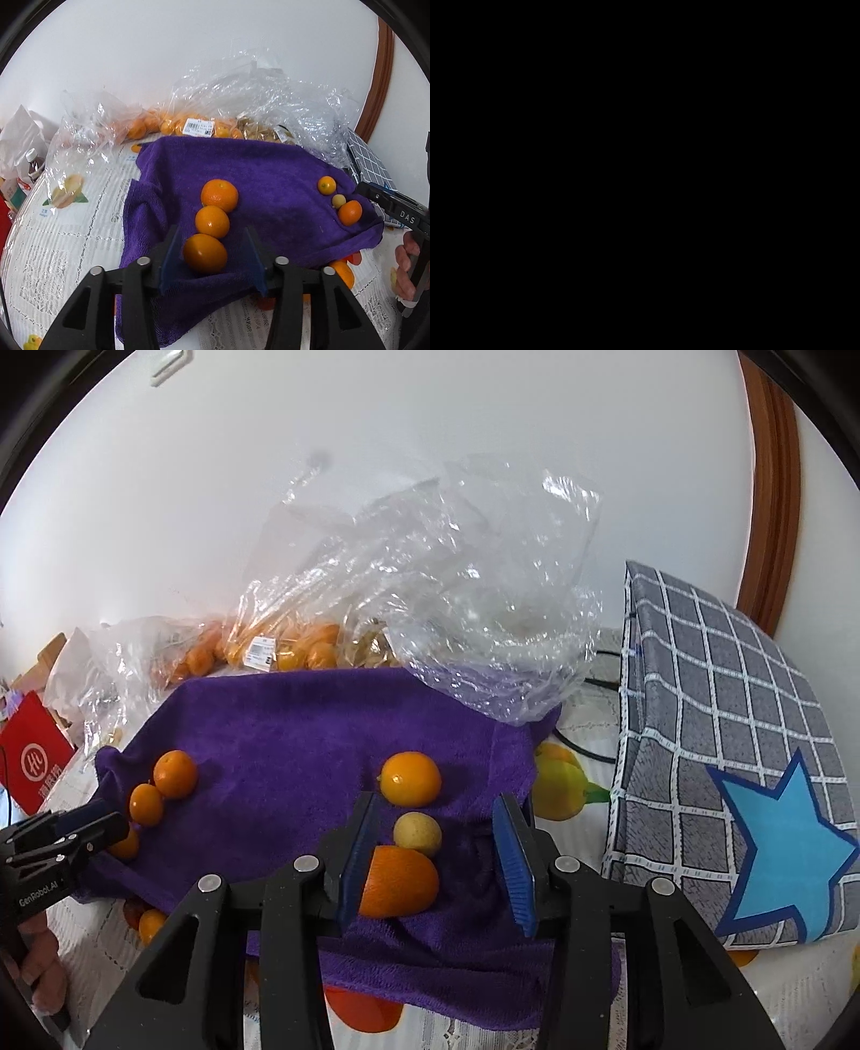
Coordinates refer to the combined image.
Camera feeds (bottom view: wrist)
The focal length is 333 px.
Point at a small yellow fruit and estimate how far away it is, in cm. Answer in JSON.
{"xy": [417, 833], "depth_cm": 15.3}
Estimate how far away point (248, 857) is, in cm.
16.3
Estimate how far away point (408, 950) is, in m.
0.12
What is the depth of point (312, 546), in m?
0.33
